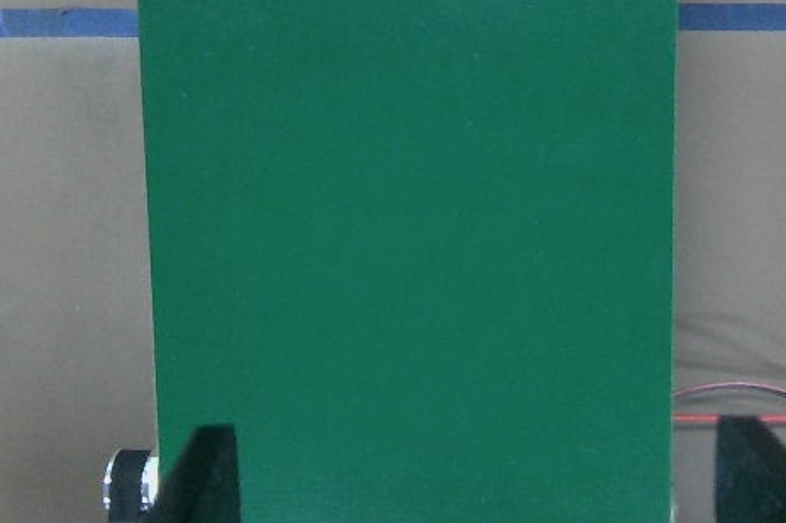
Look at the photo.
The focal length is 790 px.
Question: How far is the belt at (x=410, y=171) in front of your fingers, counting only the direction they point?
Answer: around 6.6 centimetres

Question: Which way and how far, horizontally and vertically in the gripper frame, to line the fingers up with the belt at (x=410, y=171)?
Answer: left 1.3 centimetres, then up 4.6 centimetres

